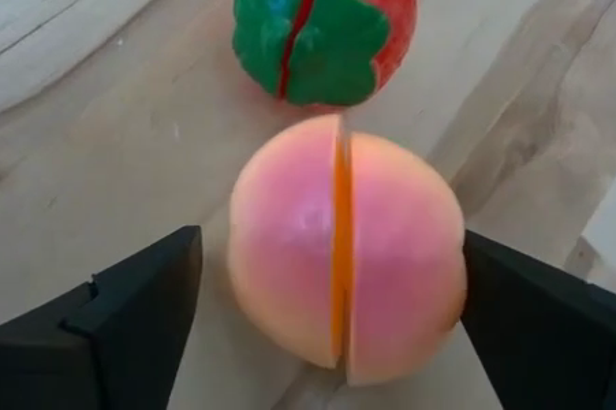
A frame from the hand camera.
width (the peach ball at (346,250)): 0.052 meters.
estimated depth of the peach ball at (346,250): 0.080 meters.
